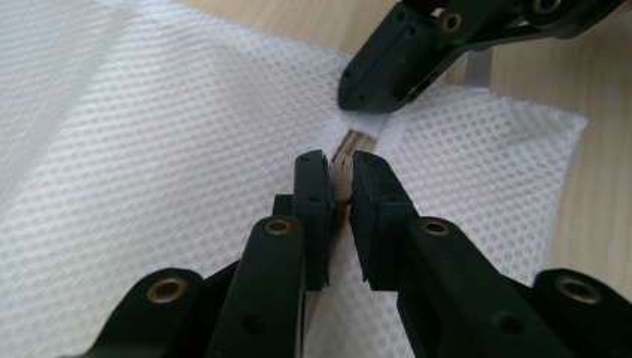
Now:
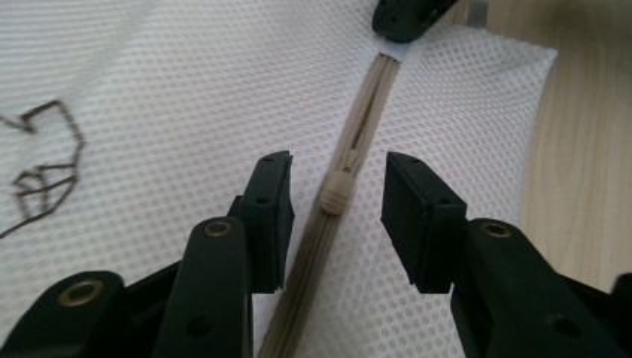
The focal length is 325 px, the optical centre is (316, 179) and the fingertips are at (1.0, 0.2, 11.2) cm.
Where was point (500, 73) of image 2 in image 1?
[508, 147]
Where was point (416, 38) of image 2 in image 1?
[397, 109]
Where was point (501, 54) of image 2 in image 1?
[510, 121]
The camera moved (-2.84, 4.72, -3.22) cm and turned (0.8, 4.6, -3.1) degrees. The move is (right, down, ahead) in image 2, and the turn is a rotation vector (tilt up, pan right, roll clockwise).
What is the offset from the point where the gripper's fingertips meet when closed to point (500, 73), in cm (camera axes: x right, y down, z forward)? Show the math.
In image 1: (508, 147)
Lens distortion: small
Without the rotation = (508, 147) rotated by (-0.8, -4.6, 3.1) degrees = (475, 162)
Disparity in y = 162 − 73 = 89 px
Pixels from centre = 162 − 179 = -17 px
Depth = (focal length × move down − pixels from centre × move ahead) / disparity = (325 × 4.72 − (-17) × (-3.22)) / 89 = (1534 − 54.74) / 89 = 1479.26 / 89 = 16.6 cm
Right of the camera = (x − centre x) × depth / focal length = (500 − 316) × 16.6 / 325 = 9.4 cm
Down from the camera = (y − centre y) × depth / focal length = (73 − 179) × 16.6 / 325 = -5.4 cm
From the fingertips = (right, down, depth) − fingertips = (9.4, -5.4, 16.6) − (1.0, 0.2, 11.2) = (8.4, -5.6, 5.4) cm
Would closing now pinch that exact spot? no
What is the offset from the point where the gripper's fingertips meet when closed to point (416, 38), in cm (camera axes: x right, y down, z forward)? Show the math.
In image 1: (397, 109)
Lens distortion: small
Without the rotation = (397, 109) rotated by (-0.8, -4.6, 3.1) degrees = (373, 119)
Disparity in y = 119 − 38 = 81 px
Pixels from centre = 119 − 179 = -60 px
Depth = (focal length × move down − pixels from centre × move ahead) / disparity = (325 × 4.72 − (-60) × (-3.22)) / 81 = (1534 − 193.2) / 81 = 1340.8 / 81 = 16.6 cm
Right of the camera = (x − centre x) × depth / focal length = (416 − 316) × 16.6 / 325 = 5.1 cm
Down from the camera = (y − centre y) × depth / focal length = (38 − 179) × 16.6 / 325 = -7.2 cm
From the fingertips = (right, down, depth) − fingertips = (5.1, -7.2, 16.6) − (1.0, 0.2, 11.2) = (4.1, -7.4, 5.4) cm
Would closing now pinch that exact spot? no
